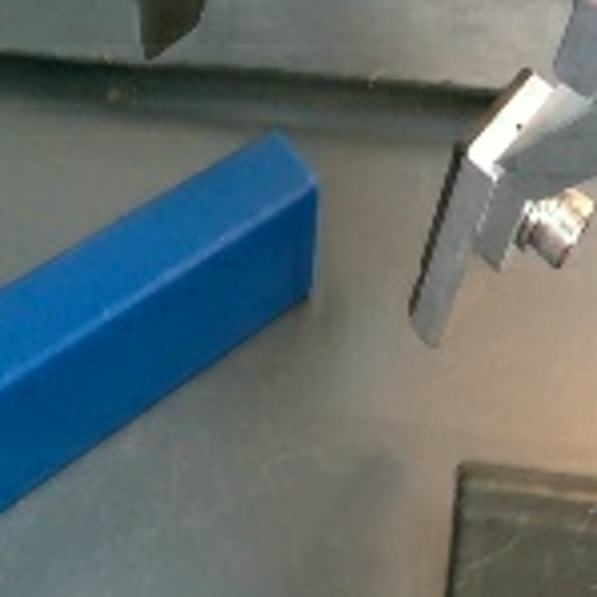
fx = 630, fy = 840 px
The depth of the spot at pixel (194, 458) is 15.3 cm.
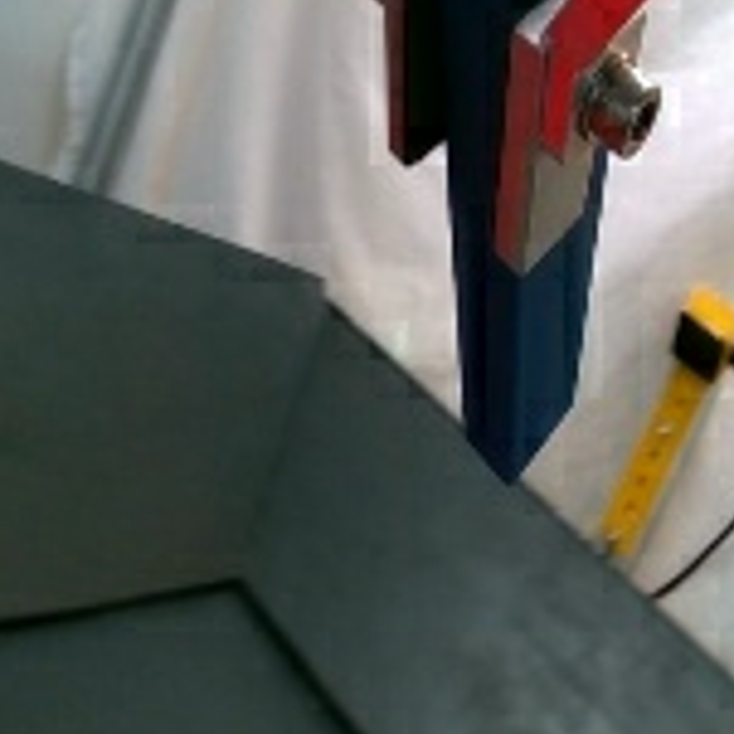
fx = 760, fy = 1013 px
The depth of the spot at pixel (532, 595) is 57.3 cm.
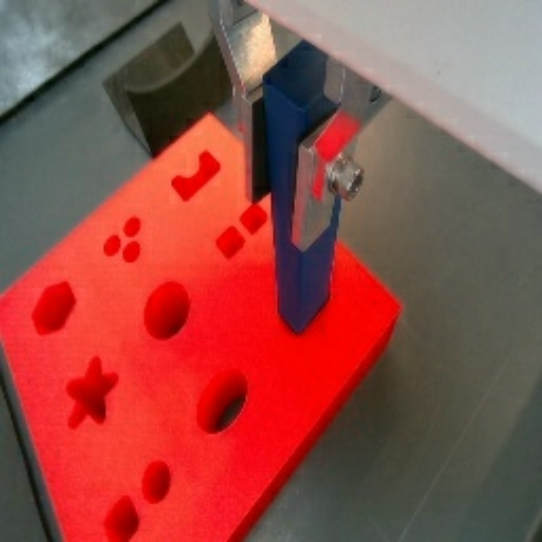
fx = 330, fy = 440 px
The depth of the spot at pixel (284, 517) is 22.8 cm.
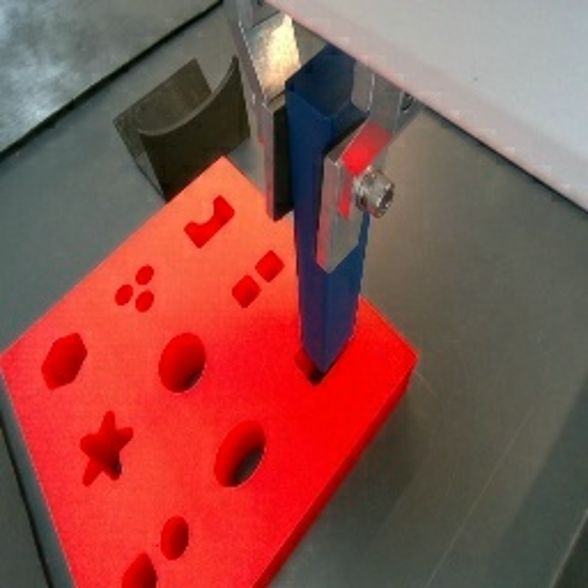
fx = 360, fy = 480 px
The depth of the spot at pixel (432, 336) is 30.5 cm.
